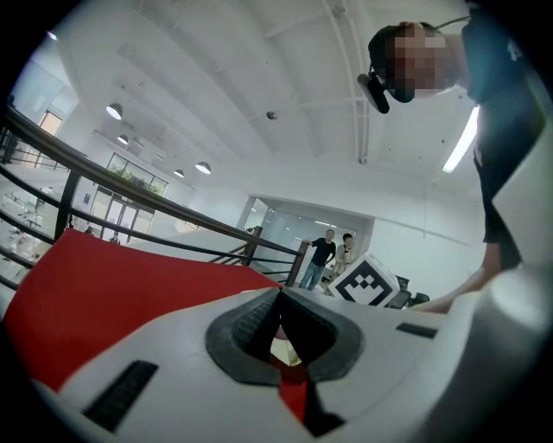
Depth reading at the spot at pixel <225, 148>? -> approximately 14.3 feet
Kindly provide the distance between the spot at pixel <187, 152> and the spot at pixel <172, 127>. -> approximately 4.8 feet
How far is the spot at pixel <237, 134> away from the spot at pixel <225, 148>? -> approximately 3.2 feet
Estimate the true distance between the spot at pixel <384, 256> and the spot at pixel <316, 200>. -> approximately 6.0 feet
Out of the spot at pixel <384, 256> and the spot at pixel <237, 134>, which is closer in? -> the spot at pixel <384, 256>
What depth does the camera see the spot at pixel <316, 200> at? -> approximately 9.6 feet
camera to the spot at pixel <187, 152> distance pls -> approximately 16.2 feet
